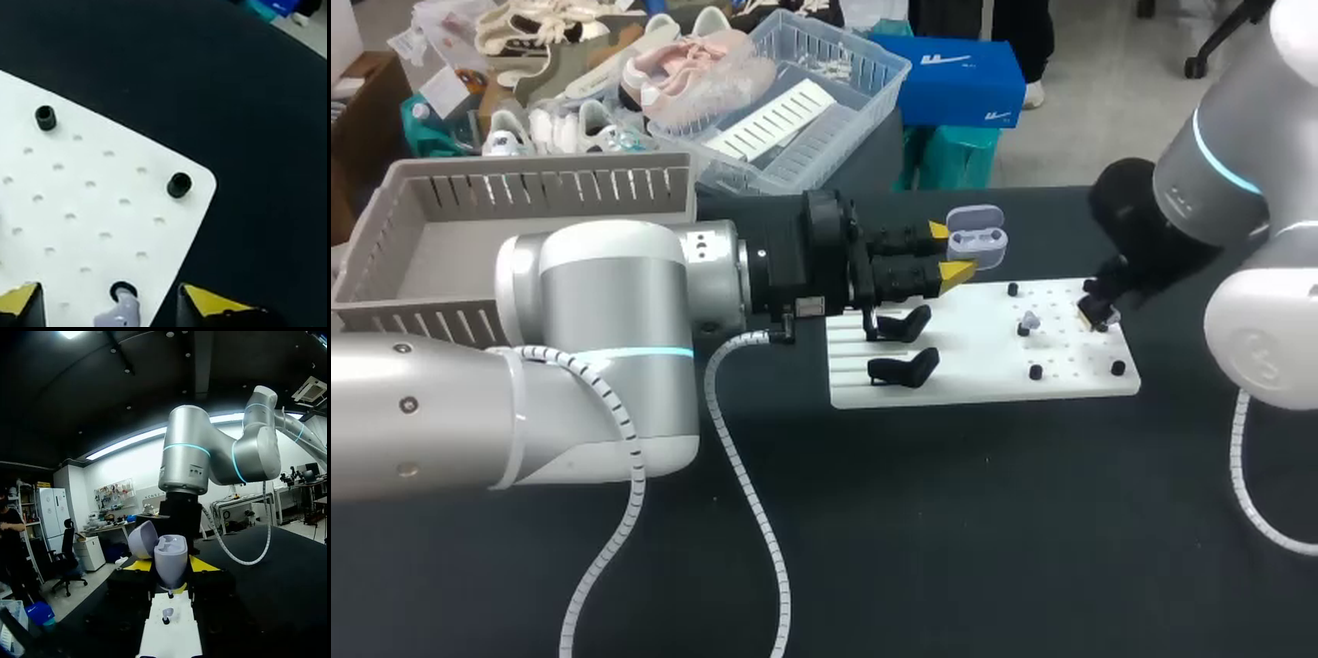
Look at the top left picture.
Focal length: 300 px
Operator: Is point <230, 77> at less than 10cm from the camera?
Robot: no
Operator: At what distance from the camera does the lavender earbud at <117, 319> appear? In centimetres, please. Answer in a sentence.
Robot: From the lens, the lavender earbud at <117, 319> is about 10.0cm away.
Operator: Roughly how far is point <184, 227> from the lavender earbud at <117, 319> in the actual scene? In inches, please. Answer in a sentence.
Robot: The distance from point <184, 227> to the lavender earbud at <117, 319> is 2.5in.
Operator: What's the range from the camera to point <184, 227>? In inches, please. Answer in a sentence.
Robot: Seen from the camera, point <184, 227> lies at a depth of 6.0in.
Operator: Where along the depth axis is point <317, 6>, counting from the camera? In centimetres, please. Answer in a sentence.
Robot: Point <317, 6> lies at roughly 144.4cm from the camera.
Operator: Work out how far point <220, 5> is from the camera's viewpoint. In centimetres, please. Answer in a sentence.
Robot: Seen from the camera, point <220, 5> lies at a depth of 24.7cm.
